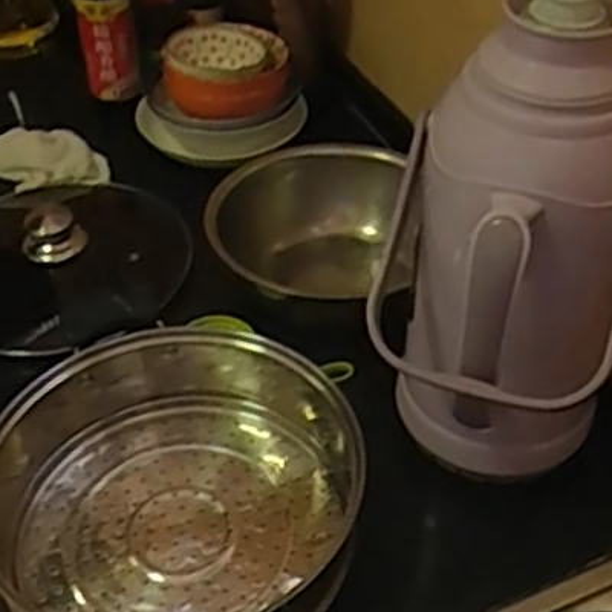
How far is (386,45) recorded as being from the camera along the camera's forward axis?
1162 mm

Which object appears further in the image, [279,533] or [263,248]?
[263,248]

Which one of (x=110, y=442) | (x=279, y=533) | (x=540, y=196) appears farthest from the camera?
(x=110, y=442)

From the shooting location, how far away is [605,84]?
1.854 ft

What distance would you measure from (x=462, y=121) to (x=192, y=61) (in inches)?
23.63

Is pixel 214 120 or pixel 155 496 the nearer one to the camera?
pixel 155 496

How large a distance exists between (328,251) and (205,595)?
0.422 meters

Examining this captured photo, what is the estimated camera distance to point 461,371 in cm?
61.9

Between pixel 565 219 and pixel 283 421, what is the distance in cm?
33.4

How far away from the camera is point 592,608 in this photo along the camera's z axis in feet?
2.240

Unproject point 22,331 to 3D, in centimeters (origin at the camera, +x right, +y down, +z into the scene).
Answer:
(-31.8, 2.8, 106.7)

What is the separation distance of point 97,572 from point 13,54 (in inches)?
34.80

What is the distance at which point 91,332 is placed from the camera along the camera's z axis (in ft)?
2.628

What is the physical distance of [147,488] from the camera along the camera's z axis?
774mm

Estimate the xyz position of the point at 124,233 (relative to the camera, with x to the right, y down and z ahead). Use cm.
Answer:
(-20.2, -8.1, 106.2)

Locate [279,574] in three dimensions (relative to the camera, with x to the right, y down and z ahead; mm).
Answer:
(-20, 202, 711)

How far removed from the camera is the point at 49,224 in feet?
3.095

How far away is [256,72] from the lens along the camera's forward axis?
108.6 centimetres

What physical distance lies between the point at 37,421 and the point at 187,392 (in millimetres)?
131

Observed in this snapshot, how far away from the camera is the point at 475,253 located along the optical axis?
57.4cm

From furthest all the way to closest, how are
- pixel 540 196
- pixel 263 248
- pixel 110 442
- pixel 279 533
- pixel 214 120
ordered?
pixel 214 120
pixel 263 248
pixel 110 442
pixel 279 533
pixel 540 196

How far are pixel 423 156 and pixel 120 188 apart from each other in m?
0.539

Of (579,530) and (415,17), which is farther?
(415,17)
